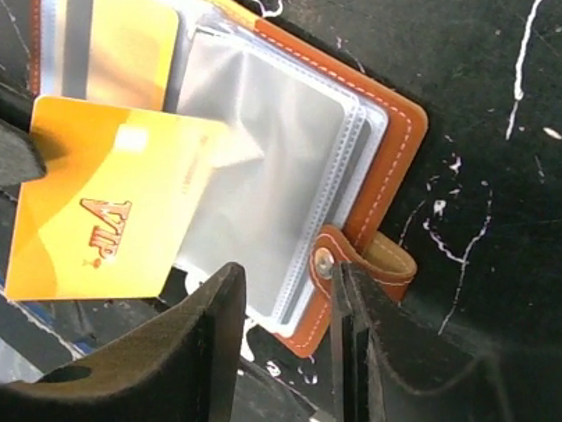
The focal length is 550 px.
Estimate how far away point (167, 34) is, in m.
0.169
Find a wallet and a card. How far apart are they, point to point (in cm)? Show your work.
Wallet: at (128, 34), depth: about 18.1 cm
Card: at (103, 222), depth: about 17.4 cm
Offset across the image: about 6.2 cm
Depth offset = 18.1 - 17.4 = 0.7 cm
Distance = sqrt(offset across the image^2 + depth offset^2) = sqrt(6.2^2 + 0.7^2) = 6.2 cm
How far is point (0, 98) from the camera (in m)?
0.144
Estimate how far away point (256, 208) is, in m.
0.178
